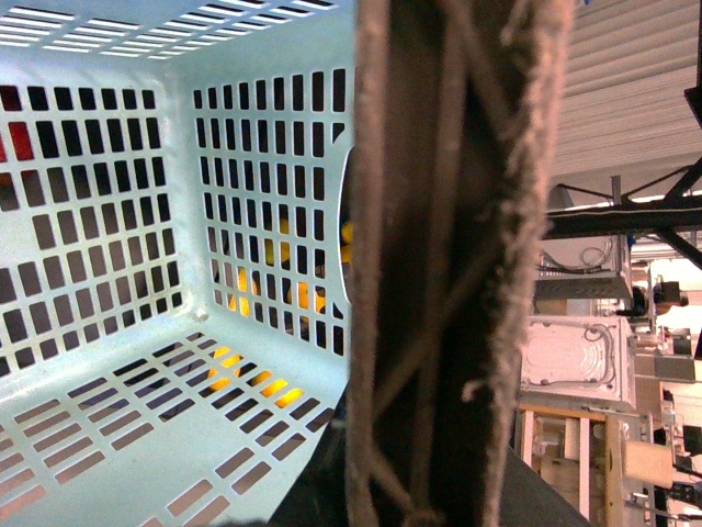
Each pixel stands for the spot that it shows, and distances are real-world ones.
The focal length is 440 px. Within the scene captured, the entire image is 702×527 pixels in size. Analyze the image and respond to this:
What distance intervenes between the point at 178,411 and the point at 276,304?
0.096 metres

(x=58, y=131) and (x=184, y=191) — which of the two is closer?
(x=58, y=131)

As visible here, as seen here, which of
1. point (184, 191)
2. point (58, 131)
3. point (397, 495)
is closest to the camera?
point (397, 495)

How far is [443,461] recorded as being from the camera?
0.052 metres

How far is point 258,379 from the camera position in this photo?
302 mm

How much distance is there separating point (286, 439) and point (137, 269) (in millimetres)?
169

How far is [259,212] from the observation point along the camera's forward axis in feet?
0.975

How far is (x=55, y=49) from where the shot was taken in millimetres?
243

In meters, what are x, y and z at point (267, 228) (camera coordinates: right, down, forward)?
(-0.057, -0.028, 0.301)

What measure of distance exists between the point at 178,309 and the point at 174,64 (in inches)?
7.25

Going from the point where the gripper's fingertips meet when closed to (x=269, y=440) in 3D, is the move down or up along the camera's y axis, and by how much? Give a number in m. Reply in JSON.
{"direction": "down", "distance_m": 0.082}

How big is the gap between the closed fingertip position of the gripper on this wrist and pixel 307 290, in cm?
20.1

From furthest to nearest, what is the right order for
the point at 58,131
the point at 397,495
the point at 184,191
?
the point at 184,191, the point at 58,131, the point at 397,495

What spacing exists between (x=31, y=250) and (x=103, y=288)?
2.23 inches

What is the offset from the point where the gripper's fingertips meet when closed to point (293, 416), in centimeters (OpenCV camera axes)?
(-4.5, 7.2, 17.6)

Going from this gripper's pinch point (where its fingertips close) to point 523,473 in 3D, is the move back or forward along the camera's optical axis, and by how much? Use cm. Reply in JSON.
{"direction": "back", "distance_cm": 4.1}

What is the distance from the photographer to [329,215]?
26.7 centimetres

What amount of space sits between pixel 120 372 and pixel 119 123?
17.2 centimetres

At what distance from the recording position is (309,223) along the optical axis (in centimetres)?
28.0

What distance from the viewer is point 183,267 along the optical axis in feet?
1.147

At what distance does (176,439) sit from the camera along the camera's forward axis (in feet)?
0.848

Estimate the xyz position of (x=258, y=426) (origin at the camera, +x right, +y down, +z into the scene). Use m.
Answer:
(-0.057, 0.097, 0.270)

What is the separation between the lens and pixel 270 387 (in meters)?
0.300

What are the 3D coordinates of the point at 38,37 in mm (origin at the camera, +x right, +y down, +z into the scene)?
(-155, -115, 217)

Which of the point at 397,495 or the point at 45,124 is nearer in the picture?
the point at 397,495

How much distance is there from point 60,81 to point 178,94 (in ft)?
0.228

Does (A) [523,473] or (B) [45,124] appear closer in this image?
(A) [523,473]
